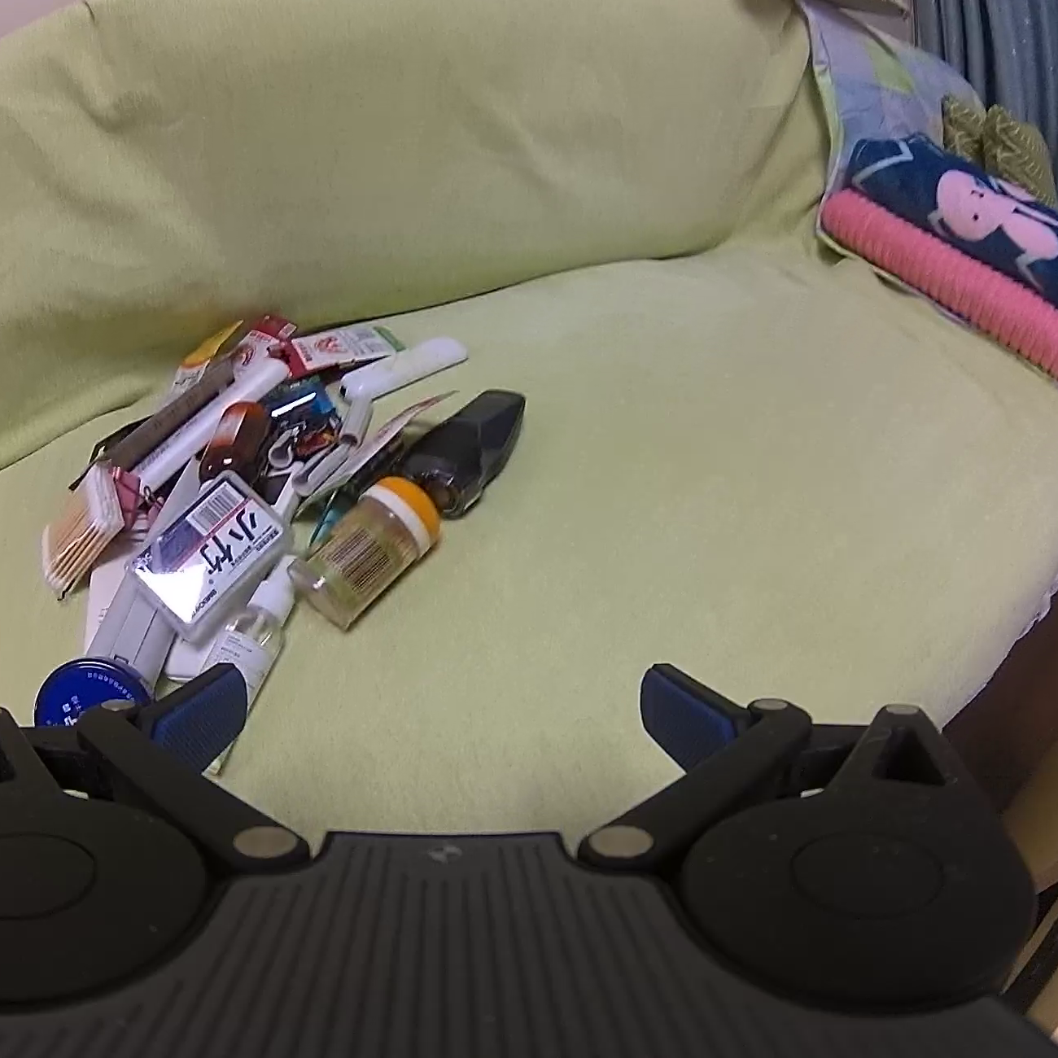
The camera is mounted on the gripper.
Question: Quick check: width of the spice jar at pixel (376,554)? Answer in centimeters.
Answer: about 4.2 centimeters

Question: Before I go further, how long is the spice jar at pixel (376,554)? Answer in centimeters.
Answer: about 8.5 centimeters

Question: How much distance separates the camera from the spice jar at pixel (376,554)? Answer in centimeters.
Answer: about 31.8 centimeters

